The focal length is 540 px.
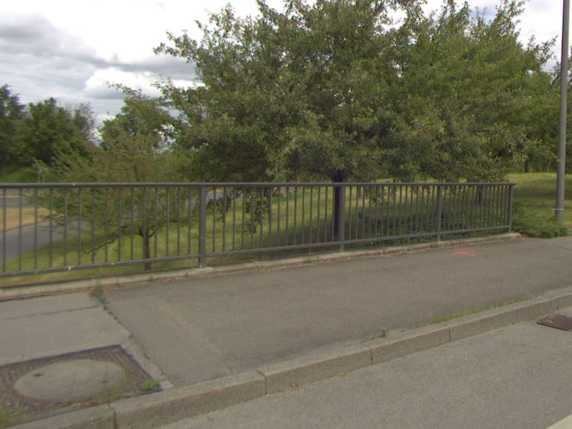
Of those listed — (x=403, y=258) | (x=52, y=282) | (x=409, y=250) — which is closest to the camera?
(x=403, y=258)

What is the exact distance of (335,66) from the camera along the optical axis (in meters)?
11.1

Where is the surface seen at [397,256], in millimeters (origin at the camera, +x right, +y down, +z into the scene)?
(1671, 610, 7950)

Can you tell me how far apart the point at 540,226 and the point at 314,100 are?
5.42 metres

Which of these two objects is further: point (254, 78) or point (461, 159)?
point (254, 78)

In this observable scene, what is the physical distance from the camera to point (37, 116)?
81.8 m

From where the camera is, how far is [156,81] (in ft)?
44.7

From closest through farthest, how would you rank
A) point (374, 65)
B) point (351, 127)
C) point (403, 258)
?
1. point (403, 258)
2. point (351, 127)
3. point (374, 65)

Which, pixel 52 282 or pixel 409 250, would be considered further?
pixel 52 282

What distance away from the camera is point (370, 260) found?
25.1 feet

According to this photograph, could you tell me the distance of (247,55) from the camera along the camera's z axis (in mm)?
10546

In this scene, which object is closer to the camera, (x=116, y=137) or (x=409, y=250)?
(x=409, y=250)

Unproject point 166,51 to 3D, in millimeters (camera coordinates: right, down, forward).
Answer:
(-2826, -3764, 13122)

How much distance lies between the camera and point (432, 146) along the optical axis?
9901mm

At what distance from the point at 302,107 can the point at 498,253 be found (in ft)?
14.2

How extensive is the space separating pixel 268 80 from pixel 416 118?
374 cm

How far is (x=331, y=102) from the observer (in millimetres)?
11993

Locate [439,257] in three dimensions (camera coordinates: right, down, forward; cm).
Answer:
(231, 63, 789)

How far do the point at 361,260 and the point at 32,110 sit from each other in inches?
3354

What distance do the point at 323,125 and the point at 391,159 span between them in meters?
1.76

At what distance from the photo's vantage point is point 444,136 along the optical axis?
32.6 feet

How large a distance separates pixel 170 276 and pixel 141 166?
4994 millimetres

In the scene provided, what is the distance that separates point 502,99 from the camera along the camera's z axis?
38.3 ft
